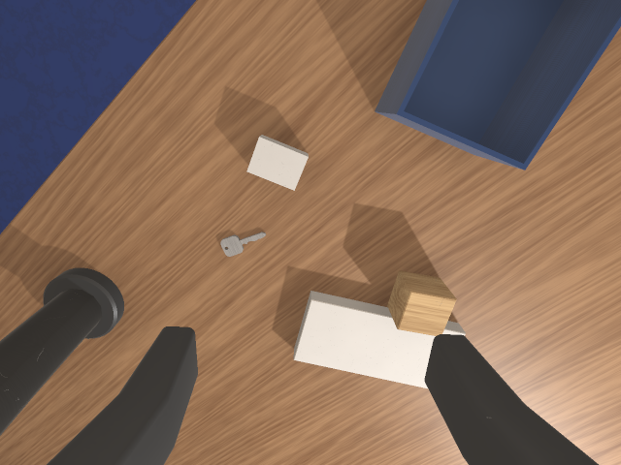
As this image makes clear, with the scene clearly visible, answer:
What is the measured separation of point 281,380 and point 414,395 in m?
0.176

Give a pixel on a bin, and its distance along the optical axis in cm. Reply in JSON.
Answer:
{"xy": [498, 71], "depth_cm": 32.5}

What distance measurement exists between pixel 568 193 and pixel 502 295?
0.127 m

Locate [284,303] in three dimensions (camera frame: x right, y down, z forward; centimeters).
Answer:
(-3.2, 8.6, 41.1)

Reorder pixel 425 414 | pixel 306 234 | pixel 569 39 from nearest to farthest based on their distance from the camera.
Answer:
pixel 569 39 < pixel 306 234 < pixel 425 414

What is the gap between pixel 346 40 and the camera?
31.4 centimetres

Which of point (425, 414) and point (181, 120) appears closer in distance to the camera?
point (181, 120)

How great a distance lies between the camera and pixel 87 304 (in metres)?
0.367

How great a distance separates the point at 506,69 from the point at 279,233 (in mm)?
264

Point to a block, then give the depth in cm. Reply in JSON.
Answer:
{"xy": [277, 162], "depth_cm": 32.7}

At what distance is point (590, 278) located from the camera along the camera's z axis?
0.407 metres

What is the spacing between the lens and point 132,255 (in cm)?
38.4

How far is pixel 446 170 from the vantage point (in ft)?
1.179

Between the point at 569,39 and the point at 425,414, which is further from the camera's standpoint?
the point at 425,414

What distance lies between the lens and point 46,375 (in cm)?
29.3

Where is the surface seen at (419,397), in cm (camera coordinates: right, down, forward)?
(14.2, 21.8, 46.6)

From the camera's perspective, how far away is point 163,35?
3.456 feet

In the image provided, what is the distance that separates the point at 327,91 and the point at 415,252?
0.196m

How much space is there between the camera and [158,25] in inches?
41.08

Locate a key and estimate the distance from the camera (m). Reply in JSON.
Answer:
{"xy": [238, 243], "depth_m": 0.378}

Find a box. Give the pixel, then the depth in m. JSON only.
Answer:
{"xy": [363, 340], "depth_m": 0.406}
